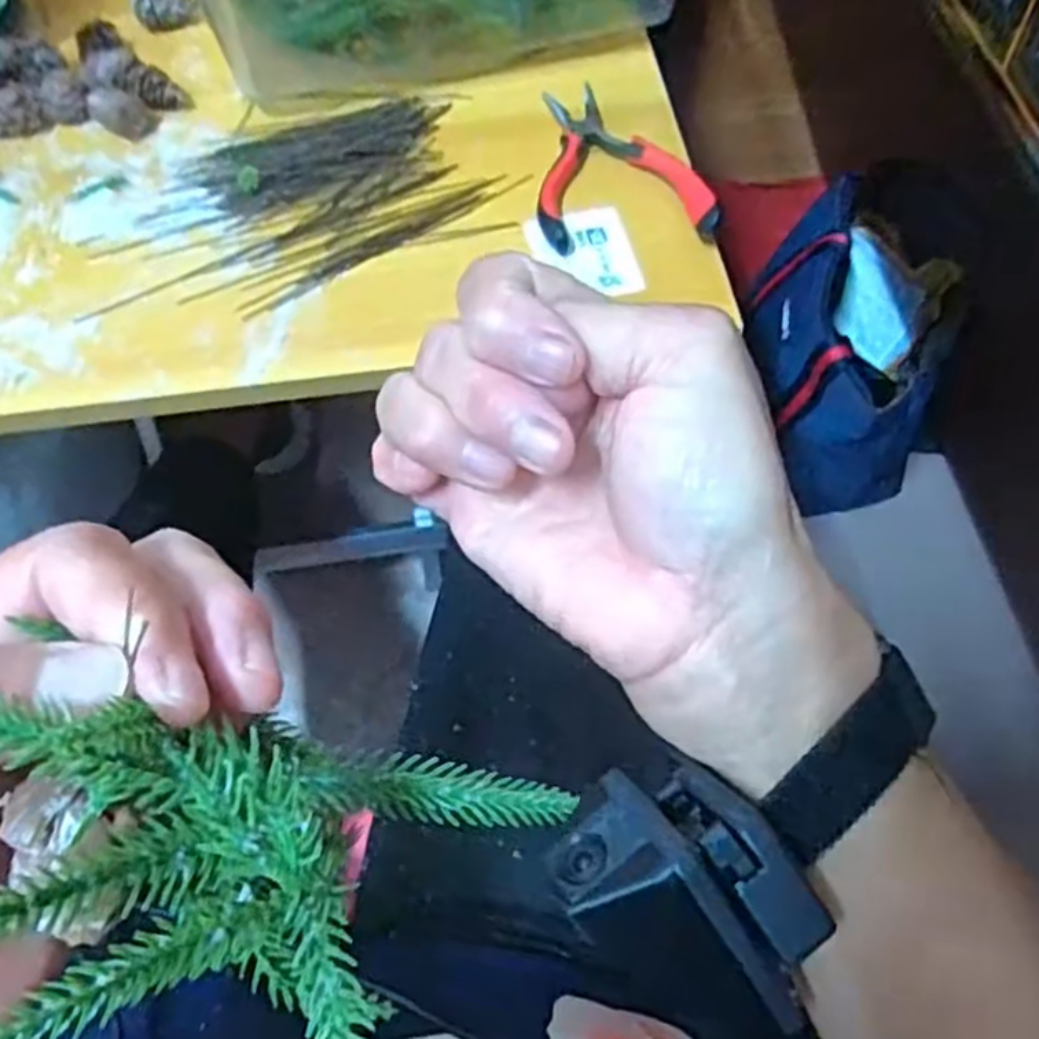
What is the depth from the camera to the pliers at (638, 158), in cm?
48.2
